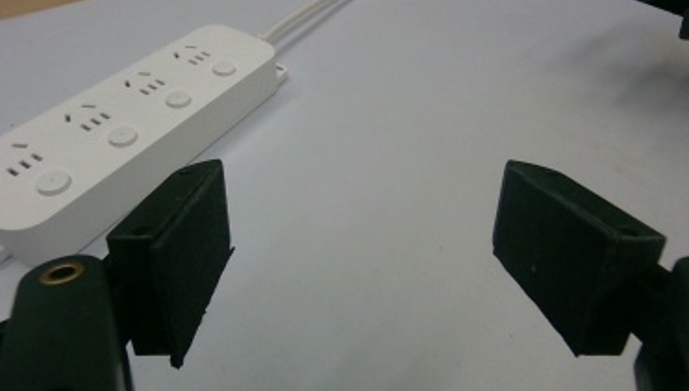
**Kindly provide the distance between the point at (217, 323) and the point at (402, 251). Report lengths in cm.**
10.5

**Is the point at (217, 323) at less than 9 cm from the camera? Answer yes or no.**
No.

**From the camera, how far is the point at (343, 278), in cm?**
21.1

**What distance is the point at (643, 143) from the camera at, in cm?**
31.5

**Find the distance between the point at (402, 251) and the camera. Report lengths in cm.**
22.6

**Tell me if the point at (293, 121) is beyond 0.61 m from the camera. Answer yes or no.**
No.

